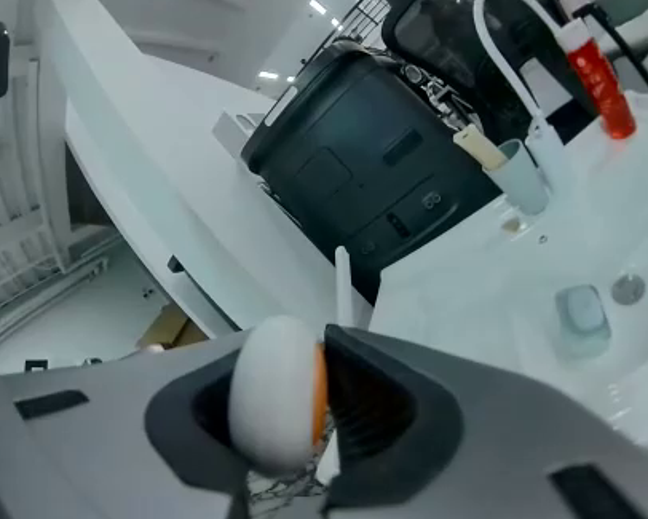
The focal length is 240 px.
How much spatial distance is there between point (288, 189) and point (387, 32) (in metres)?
0.562

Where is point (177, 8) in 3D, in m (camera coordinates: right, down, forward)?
(-2.540, -4.230, 2.324)

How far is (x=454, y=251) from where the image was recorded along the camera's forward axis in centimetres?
46.7

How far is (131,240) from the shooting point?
1173 mm

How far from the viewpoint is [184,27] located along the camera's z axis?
9.070 feet

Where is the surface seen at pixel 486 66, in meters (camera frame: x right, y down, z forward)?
(0.477, -0.518, 0.474)

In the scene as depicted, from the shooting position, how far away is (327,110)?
55.0 centimetres

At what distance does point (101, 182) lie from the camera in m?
1.098

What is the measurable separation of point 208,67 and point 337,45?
19.362 feet

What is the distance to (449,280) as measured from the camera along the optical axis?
44.5 cm

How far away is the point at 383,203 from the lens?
631mm

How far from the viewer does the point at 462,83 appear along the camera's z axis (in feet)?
1.811

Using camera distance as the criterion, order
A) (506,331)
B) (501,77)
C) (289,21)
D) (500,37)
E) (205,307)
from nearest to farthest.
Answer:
(506,331) → (500,37) → (501,77) → (205,307) → (289,21)

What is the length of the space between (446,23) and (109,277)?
179.72 inches

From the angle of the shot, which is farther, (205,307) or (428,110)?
(205,307)

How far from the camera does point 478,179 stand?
0.549 m

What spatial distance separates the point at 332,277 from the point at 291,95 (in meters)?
0.506

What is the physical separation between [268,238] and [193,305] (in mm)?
918

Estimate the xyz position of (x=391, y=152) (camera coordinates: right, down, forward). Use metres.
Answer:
(0.177, -0.267, 0.562)

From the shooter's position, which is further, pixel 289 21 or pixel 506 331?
pixel 289 21

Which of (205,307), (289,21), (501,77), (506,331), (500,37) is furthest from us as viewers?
(289,21)

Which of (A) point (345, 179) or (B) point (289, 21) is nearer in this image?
(A) point (345, 179)

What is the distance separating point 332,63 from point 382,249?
0.524m
